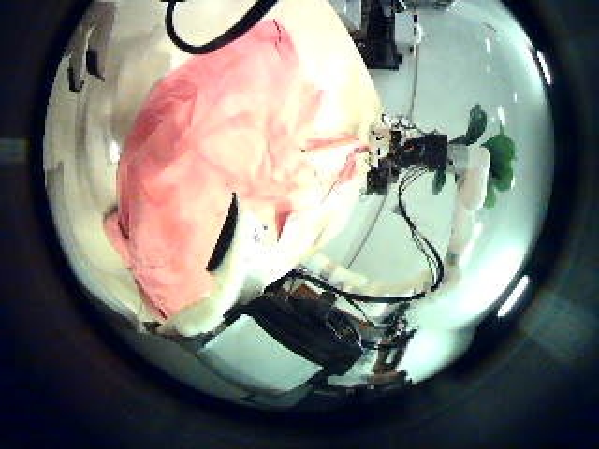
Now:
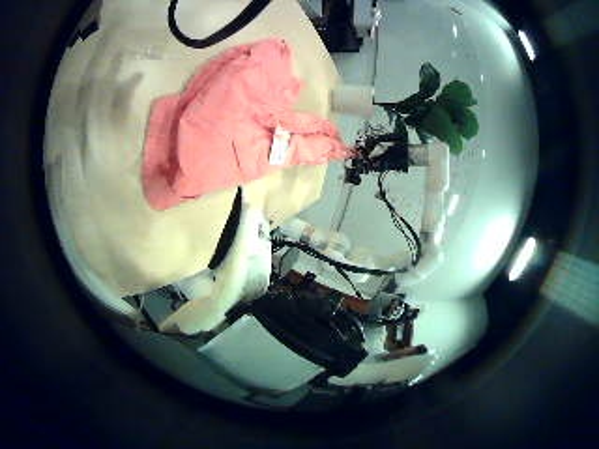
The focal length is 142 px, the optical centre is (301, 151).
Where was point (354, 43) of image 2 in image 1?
[393, 60]
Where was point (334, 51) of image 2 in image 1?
[372, 67]
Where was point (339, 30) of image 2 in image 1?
[379, 46]
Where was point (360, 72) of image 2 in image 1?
[399, 91]
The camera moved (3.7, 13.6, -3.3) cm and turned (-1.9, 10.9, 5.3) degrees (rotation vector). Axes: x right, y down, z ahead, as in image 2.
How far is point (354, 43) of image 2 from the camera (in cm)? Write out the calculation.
Match in image 1: (393, 60)
Lens distortion: too large to triangulate
Estimated depth: about 109.0 cm
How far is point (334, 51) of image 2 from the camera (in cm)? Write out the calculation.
Match in image 1: (372, 67)
Lens distortion: too large to triangulate
Estimated depth: about 131.0 cm
